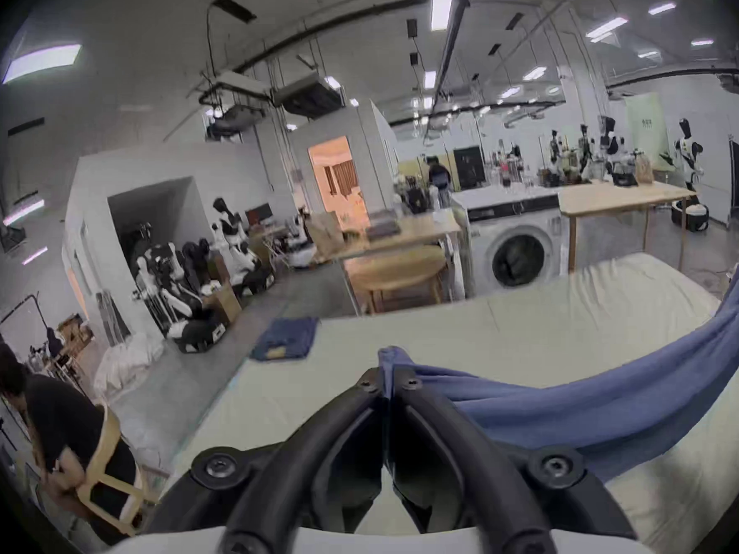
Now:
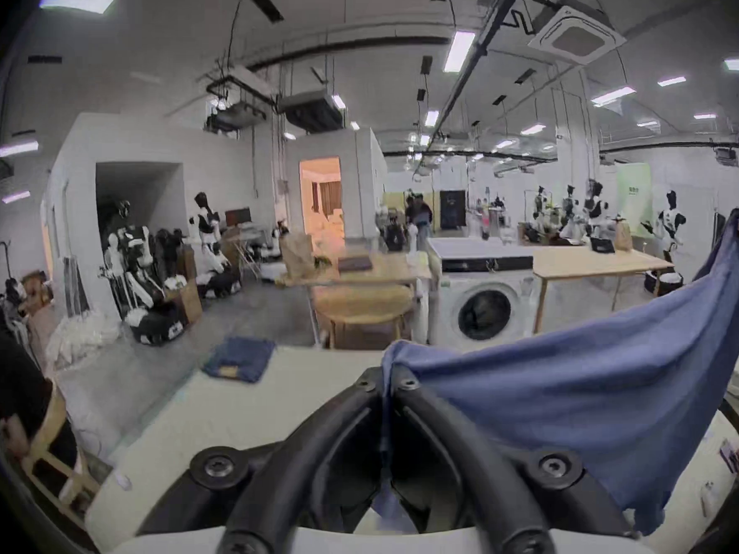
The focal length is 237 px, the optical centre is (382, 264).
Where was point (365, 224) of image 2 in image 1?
[385, 196]
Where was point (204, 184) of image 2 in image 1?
[219, 190]
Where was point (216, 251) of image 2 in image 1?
[244, 251]
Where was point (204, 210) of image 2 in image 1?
[225, 214]
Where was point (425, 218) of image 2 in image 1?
[444, 179]
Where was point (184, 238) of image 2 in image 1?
[211, 245]
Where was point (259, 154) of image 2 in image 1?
[266, 150]
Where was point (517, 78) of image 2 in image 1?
[507, 24]
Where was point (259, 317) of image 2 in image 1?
[298, 303]
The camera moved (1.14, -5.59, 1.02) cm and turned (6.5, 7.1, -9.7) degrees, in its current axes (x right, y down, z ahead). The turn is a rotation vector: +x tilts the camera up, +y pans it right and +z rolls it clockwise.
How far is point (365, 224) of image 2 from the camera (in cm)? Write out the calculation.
In image 1: (385, 196)
Lens distortion: small
With the camera's turn undone = (385, 196) rotated by (-6.5, -7.1, 9.7) degrees = (365, 223)
Disparity in y = 223 - 224 = -1 px, too small to triangulate
Depth: about 614.4 cm
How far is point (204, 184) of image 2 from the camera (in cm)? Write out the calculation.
In image 1: (219, 190)
Lens distortion: too large to triangulate
Depth: about 377.1 cm
